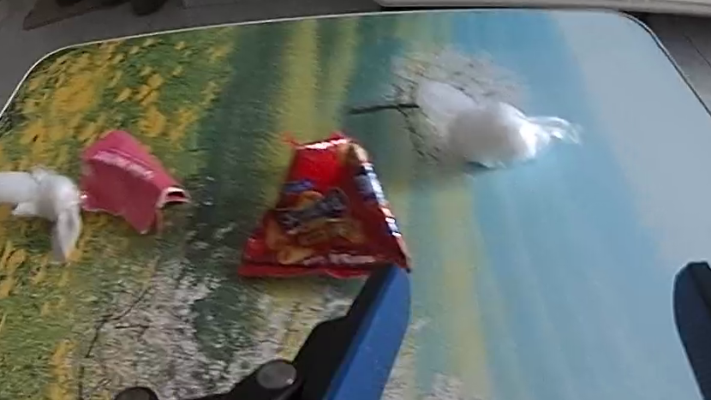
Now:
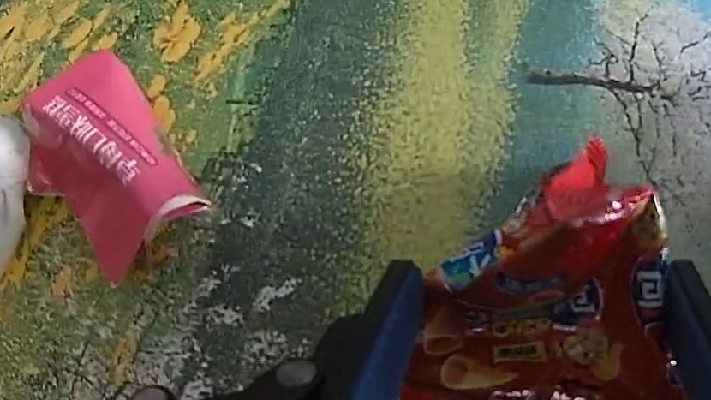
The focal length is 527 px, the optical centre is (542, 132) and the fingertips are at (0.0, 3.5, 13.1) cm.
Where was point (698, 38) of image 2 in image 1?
[462, 69]
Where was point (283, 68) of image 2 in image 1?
[217, 130]
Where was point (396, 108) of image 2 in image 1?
[281, 140]
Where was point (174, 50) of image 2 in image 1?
[152, 130]
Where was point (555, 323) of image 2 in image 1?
[327, 218]
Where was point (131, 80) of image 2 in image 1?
[137, 141]
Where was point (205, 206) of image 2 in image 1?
[184, 198]
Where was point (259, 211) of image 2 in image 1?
[213, 197]
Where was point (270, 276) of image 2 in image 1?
[222, 223]
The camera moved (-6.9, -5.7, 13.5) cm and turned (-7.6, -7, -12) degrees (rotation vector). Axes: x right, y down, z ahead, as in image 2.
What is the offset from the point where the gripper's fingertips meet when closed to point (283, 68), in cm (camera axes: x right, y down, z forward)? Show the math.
Same point in image 1: (217, 130)
Lens distortion: too large to triangulate
Depth ≈ 17.3 cm
Right of the camera ≈ -9.3 cm
Down from the camera ≈ -2.3 cm
From the fingertips = (right, down, depth) − fingertips = (-9.3, -2.3, 17.3) − (0.0, 3.5, 13.1) = (-9.3, -5.8, 4.2) cm
Between the fingers? no
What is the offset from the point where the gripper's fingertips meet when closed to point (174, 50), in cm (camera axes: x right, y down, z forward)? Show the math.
Same point in image 1: (152, 130)
Lens distortion: too large to triangulate
Depth ≈ 16.7 cm
Right of the camera ≈ -14.4 cm
Down from the camera ≈ -3.2 cm
From the fingertips = (right, down, depth) − fingertips = (-14.4, -3.2, 16.7) − (0.0, 3.5, 13.1) = (-14.4, -6.7, 3.6) cm
Between the fingers? no
